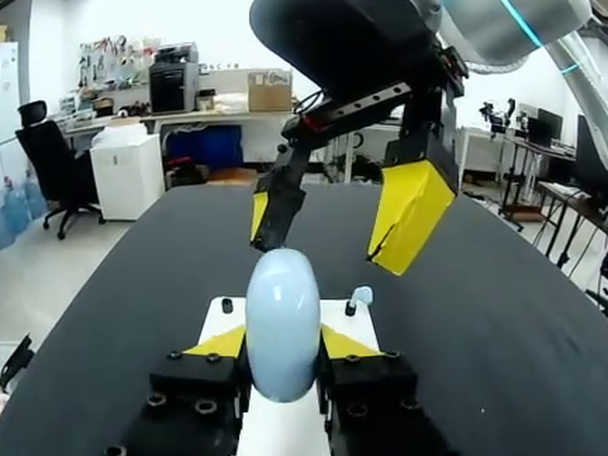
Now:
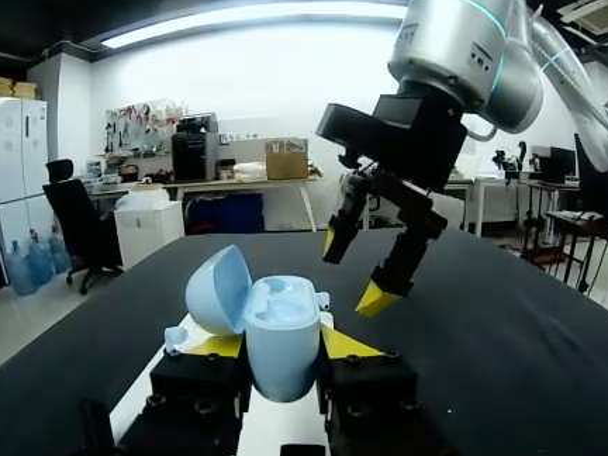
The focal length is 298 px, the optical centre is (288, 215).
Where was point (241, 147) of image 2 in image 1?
[222, 77]
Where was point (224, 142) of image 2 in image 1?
[204, 72]
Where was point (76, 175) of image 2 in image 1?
[49, 115]
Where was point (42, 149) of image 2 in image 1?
[14, 92]
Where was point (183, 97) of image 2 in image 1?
[161, 27]
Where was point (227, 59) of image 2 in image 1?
out of view
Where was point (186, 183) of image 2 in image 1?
[164, 115]
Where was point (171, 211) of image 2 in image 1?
[148, 146]
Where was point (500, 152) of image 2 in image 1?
[488, 105]
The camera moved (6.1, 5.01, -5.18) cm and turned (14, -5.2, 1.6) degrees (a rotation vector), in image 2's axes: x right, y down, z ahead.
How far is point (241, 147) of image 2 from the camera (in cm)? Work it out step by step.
In image 1: (222, 77)
Lens distortion: too large to triangulate
Depth ≈ 299.5 cm
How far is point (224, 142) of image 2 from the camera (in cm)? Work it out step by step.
In image 1: (204, 72)
Lens distortion: too large to triangulate
Depth ≈ 299.0 cm
